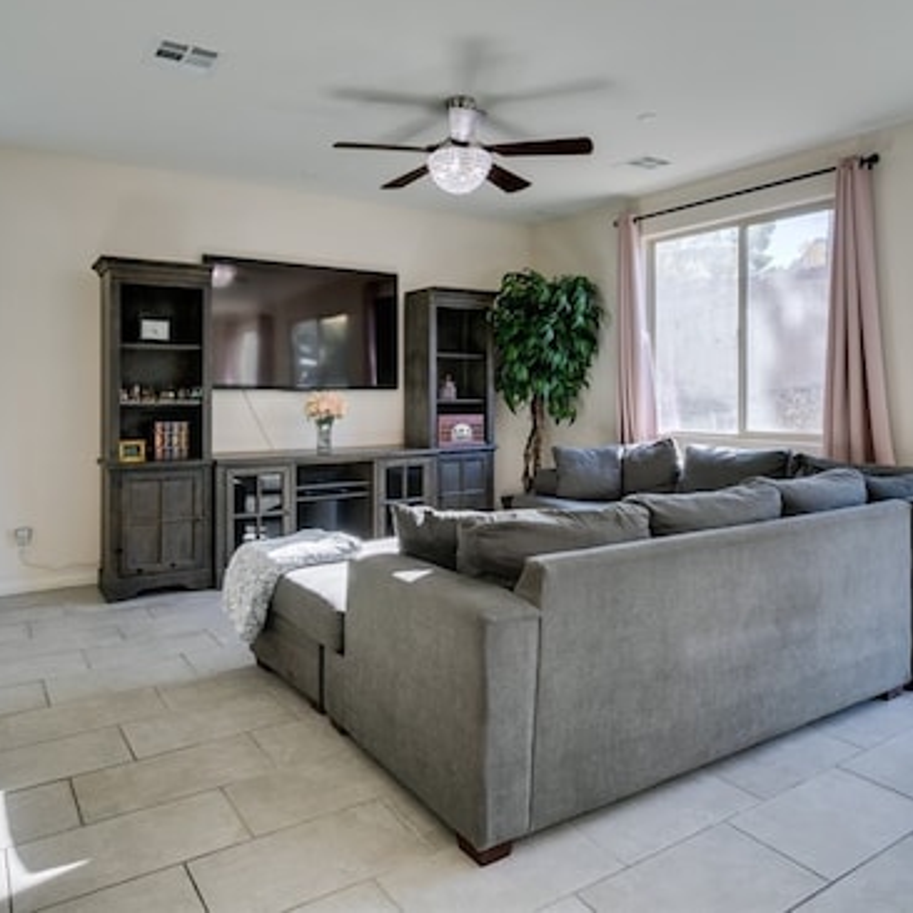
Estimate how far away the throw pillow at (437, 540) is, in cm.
253.3
